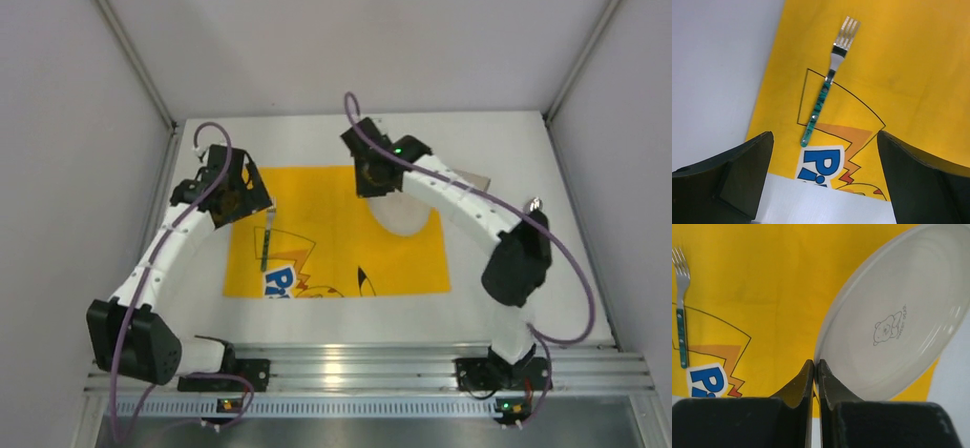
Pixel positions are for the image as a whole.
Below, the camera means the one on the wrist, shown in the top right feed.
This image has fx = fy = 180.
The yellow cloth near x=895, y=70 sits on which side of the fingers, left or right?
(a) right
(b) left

a

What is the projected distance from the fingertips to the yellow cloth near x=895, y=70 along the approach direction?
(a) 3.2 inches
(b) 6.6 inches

b

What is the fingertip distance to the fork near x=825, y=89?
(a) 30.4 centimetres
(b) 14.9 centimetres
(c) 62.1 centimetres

b

